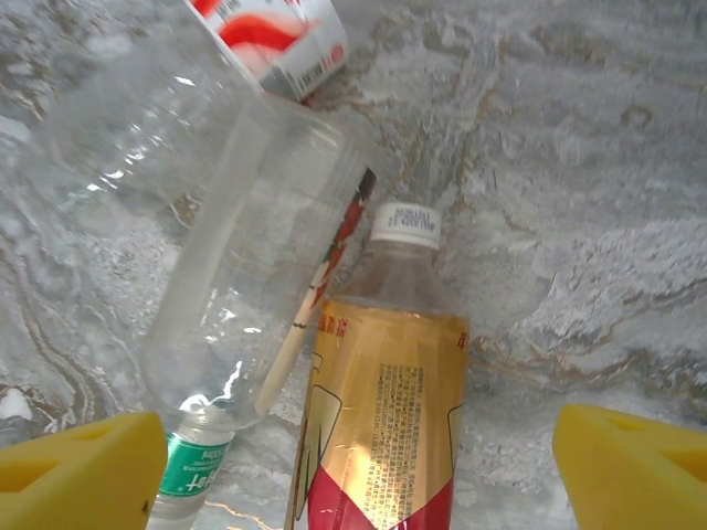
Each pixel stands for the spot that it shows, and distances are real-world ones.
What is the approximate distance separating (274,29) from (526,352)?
190 millimetres

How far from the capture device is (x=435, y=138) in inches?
8.96

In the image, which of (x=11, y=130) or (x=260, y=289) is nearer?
(x=260, y=289)

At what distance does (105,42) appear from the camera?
0.258 meters

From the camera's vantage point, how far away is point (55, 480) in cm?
6.3

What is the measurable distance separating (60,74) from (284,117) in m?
0.183

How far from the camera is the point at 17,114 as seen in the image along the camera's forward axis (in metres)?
0.262

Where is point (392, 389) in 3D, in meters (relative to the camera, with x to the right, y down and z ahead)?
(0.014, 0.045, 0.157)

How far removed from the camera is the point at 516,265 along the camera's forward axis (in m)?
0.217

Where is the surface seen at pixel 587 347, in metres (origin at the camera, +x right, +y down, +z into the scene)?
(0.114, 0.040, 0.210)

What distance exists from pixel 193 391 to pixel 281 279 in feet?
0.192

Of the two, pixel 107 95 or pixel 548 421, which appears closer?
pixel 548 421

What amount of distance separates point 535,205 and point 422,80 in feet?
0.294

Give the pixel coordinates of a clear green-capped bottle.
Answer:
(238, 320)

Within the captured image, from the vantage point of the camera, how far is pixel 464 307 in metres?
0.219

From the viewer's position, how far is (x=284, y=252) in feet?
0.571

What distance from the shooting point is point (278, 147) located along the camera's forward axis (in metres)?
0.171

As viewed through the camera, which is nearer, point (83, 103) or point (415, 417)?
point (415, 417)

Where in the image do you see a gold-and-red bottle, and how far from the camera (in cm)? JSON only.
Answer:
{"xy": [387, 420], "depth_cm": 15.7}
